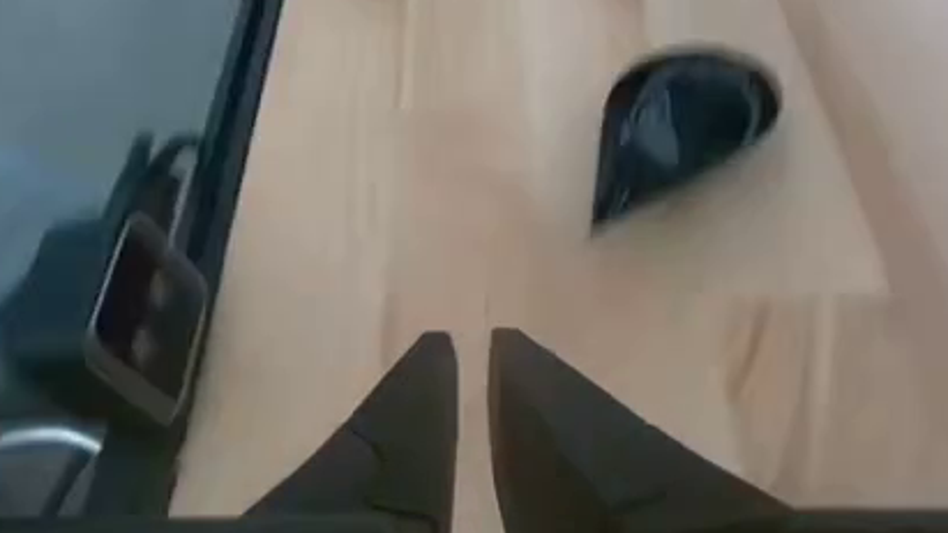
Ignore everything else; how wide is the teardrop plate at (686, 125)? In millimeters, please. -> About 60 mm.
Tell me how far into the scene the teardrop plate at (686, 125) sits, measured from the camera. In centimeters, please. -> About 23.3 cm.
